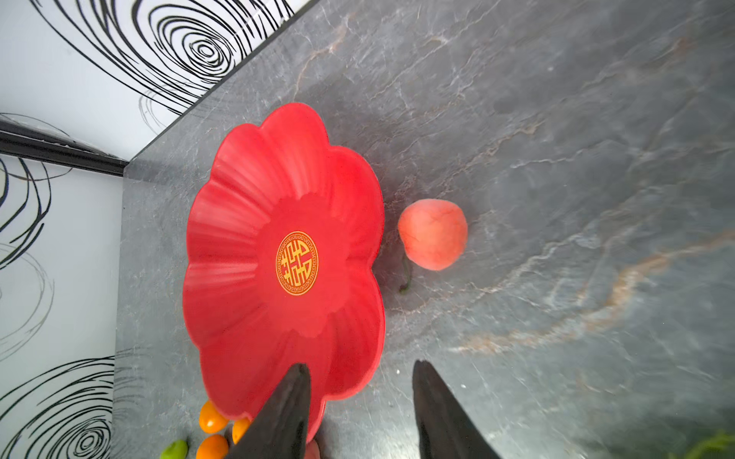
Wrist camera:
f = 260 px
sideways move needed to align with the red fruit bowl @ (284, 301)? Round it. Tell me briefly.

From here, 8 centimeters left.

Do we move right or left to line up with the gold emblem? Tell me briefly.

For the gold emblem, it's left.

tcp to the gold emblem along the approach axis, how far
Round it. Tell me briefly.

Roughly 16 centimeters.

